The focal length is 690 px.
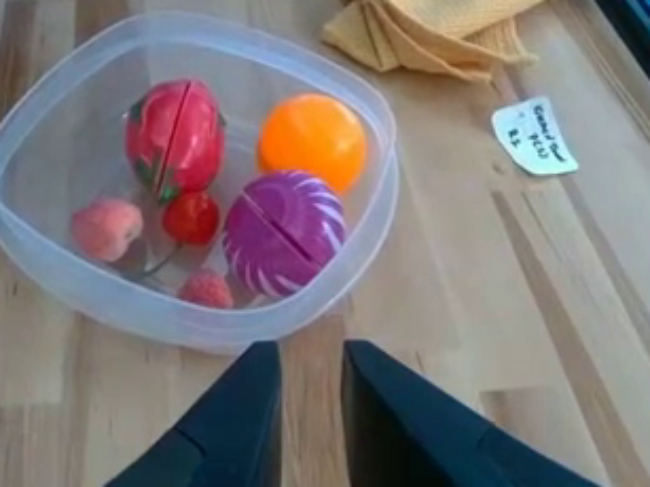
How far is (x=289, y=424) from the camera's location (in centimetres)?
28.7

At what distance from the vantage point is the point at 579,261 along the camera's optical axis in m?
0.369

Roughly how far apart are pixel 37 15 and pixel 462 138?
0.277 metres

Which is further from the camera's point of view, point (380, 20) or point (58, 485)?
point (380, 20)

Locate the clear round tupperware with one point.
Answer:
[193,176]

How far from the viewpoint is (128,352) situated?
0.964 feet

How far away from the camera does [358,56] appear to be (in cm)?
43.8

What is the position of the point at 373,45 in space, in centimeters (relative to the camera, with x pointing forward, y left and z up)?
(43.7, -2.9, 12.4)

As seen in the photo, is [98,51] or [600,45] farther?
[600,45]

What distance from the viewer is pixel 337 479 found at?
27.7 cm

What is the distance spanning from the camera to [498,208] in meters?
0.384

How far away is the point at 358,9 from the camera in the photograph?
0.451 metres

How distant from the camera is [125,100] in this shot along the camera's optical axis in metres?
0.386

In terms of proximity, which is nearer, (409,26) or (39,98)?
(39,98)

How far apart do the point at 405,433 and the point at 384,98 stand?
1.207 ft

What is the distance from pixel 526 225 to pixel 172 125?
0.638 feet

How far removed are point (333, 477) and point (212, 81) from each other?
0.240m

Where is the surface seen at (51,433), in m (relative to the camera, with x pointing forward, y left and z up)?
(0.266, 0.111, -0.077)
